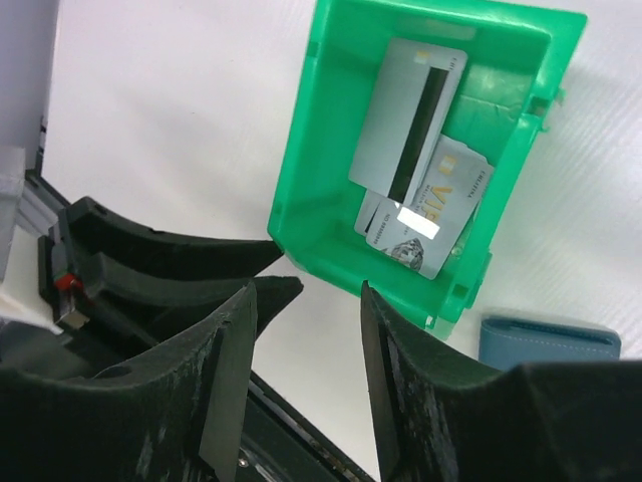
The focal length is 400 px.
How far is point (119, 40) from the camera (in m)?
0.374
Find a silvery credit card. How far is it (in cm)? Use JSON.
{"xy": [417, 233], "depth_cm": 27.4}
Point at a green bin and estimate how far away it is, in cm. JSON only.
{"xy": [518, 45], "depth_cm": 18.2}
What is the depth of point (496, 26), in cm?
16.7
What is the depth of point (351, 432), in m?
0.347
